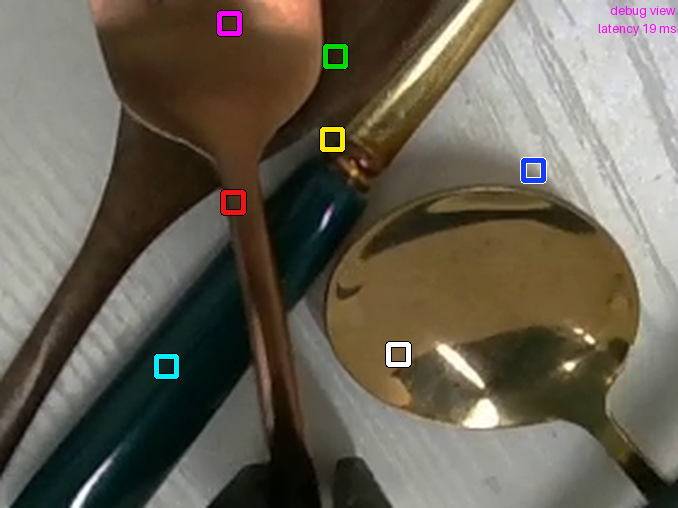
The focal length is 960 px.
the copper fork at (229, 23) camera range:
11.2 centimeters
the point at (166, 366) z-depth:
13.4 centimeters
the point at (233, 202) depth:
12.0 centimeters
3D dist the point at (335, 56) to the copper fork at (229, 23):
1.3 centimeters
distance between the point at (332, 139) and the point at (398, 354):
3.0 centimeters
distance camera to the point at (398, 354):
13.2 centimeters
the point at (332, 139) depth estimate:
12.6 centimeters
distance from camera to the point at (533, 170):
13.3 centimeters
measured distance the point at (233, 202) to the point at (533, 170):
4.2 centimeters
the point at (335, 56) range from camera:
11.6 centimeters
